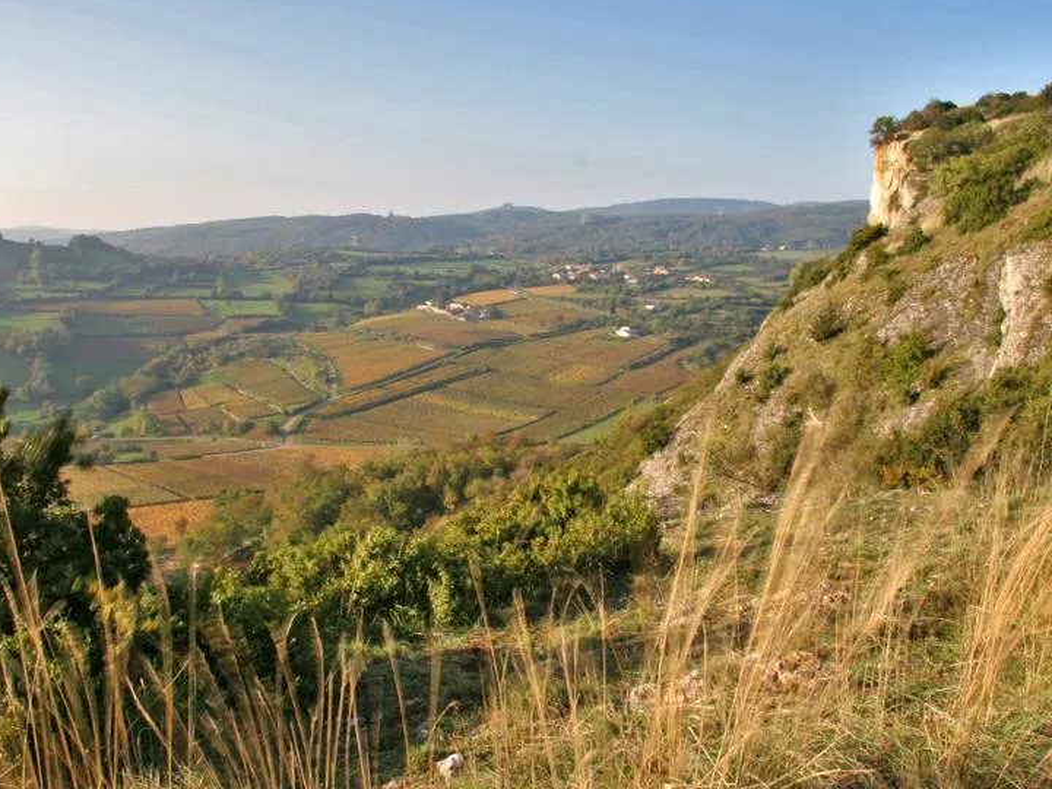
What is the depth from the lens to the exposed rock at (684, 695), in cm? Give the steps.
Edge pixels: (624, 700), (711, 689)
True size across the view ≈ 38.4 cm
Size in the image = sqrt((711 - 624)^2 + (700 - 689)^2) = 88 px
Focal length ≈ 770 px
Depth = focal length * true size / size in the image = 770 * 38.4 / 88 = 336.0 cm
